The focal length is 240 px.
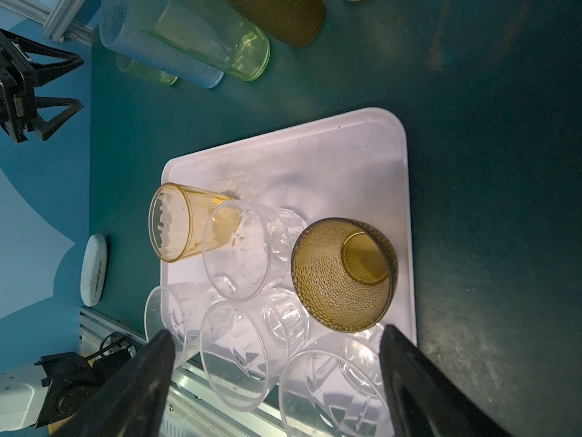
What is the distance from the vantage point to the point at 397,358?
0.090 m

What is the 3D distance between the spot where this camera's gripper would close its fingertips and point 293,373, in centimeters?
12.1

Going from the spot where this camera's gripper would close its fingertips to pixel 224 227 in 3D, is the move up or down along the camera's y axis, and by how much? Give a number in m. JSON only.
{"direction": "up", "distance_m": 0.037}

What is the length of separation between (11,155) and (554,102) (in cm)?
90.1

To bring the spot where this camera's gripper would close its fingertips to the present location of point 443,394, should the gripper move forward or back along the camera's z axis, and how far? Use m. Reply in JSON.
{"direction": "back", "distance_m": 0.026}

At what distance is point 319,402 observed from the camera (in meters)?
0.221

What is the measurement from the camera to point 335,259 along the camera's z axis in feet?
0.817

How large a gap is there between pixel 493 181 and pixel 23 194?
0.861 m

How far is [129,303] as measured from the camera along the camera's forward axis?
501mm

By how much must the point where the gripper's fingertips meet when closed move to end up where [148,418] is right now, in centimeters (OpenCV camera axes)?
(-3.7, 1.6, -1.7)

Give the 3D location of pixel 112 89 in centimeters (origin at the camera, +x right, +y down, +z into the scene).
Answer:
(-43.5, -29.4, 54.5)

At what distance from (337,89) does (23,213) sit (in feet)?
2.463

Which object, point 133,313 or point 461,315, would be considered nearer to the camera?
point 461,315

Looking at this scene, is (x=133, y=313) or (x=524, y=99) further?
(x=133, y=313)

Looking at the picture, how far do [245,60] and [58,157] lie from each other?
625 millimetres

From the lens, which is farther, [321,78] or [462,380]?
[321,78]

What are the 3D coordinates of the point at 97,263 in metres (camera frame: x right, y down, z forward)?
(-0.438, 0.093, 0.528)

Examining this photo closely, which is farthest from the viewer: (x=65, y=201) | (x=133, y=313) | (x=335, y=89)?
(x=65, y=201)

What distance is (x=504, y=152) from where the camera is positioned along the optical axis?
0.194 m

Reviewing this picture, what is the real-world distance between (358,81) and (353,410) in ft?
0.931

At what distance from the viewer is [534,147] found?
7.33 inches

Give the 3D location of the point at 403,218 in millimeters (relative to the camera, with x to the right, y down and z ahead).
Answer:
(99, -1, 228)

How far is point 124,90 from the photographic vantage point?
514 millimetres

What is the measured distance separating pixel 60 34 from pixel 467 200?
0.927 m

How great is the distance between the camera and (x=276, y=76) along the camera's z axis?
0.299 meters

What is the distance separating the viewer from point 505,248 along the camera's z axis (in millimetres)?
197

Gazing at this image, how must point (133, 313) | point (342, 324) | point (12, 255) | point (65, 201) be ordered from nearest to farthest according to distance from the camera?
point (342, 324), point (133, 313), point (12, 255), point (65, 201)
